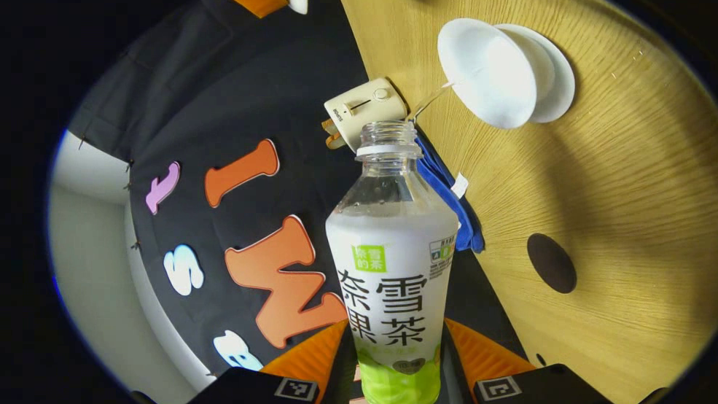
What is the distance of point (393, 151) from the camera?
0.093 meters

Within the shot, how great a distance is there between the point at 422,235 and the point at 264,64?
0.814 m

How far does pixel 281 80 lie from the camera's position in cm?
62.1

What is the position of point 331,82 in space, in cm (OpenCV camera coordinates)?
(-10.0, -42.2, 64.0)

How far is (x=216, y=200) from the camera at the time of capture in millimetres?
655

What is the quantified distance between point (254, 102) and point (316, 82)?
20.8 centimetres

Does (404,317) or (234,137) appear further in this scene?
(234,137)

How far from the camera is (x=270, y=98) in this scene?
0.638 m

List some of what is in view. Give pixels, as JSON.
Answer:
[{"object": "water bottle", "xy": [392, 270]}, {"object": "open white teacup", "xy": [488, 73]}]

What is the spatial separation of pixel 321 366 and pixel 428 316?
0.058 m

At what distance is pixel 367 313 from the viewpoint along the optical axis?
0.091 m

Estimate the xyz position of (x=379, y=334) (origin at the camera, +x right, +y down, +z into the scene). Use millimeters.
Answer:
(7, 68, 91)

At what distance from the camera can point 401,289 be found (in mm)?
84

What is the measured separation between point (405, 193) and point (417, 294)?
0.046 metres

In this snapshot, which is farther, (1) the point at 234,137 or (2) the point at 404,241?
(1) the point at 234,137

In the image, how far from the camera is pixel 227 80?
23.50 inches

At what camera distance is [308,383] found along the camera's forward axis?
0.064m
